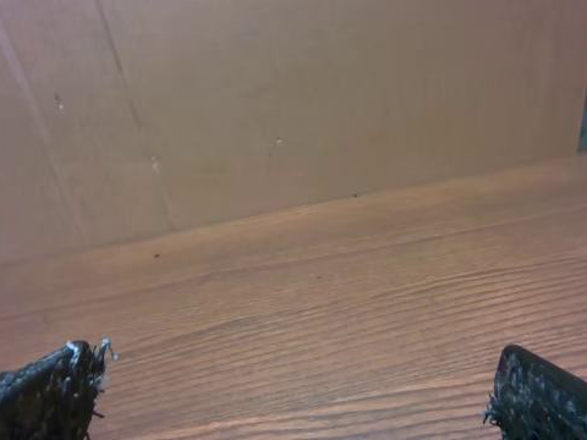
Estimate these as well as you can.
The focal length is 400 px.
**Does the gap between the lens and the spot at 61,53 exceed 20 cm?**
Yes.

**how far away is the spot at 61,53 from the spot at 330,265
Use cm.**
45.8 cm.

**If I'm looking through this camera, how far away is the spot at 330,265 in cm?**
46.8 cm.

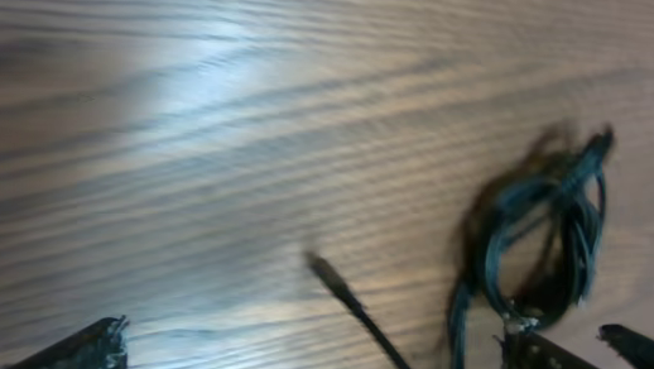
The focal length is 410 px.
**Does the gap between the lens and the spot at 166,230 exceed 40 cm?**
No.

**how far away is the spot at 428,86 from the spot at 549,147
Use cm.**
10.8 cm.

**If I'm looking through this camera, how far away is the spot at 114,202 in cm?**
16.6 cm.

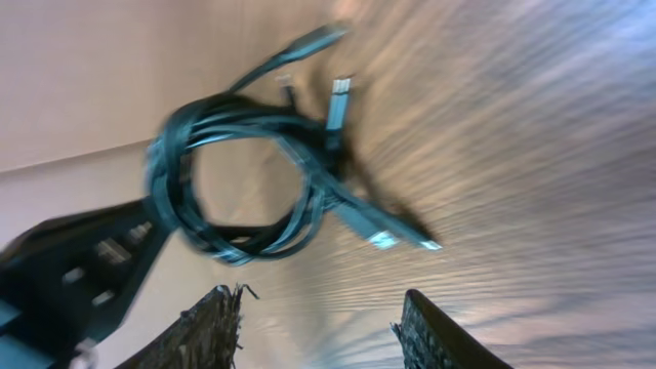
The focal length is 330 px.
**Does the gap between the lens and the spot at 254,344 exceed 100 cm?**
No.

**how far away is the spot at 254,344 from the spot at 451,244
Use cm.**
67.6 cm.

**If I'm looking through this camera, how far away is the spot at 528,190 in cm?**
11.8 cm.

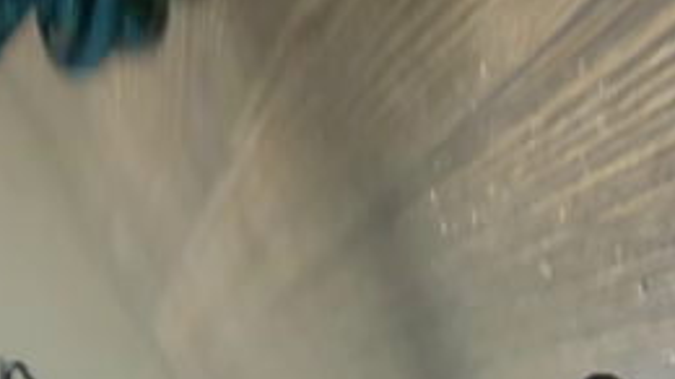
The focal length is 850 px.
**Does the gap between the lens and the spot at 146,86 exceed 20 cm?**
Yes.

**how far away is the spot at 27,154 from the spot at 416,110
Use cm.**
81.3 cm.

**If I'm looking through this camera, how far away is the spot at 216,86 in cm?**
40.6 cm.

